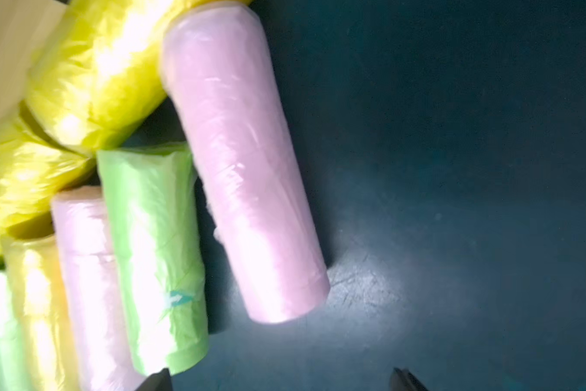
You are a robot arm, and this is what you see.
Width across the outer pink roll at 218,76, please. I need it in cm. 4.8 cm
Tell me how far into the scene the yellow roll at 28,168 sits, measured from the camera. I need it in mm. 176 mm
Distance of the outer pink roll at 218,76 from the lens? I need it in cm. 13.2 cm
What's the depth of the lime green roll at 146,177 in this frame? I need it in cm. 16.3 cm
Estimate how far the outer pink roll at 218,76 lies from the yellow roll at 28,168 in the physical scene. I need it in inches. 5.3 in
